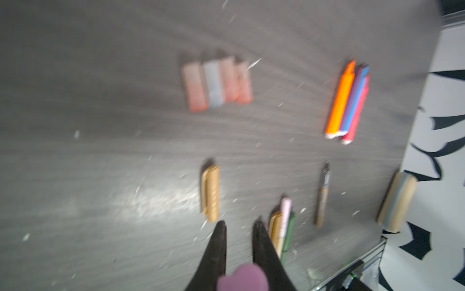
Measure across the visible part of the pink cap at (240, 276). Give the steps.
True size ≈ 1.6 cm
Edges: (220, 276), (266, 276)
Apparent size = 266 - 220 = 46 px
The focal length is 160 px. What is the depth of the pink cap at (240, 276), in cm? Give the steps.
Depth = focal length · true size / apparent size = 160 · 1.6 / 46 = 5.6 cm
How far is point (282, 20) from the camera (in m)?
0.187
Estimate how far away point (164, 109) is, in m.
0.141
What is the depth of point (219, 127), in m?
0.171
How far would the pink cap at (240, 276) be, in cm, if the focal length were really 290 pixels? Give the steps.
Depth = focal length · true size / apparent size = 290 · 1.6 / 46 = 10.1 cm
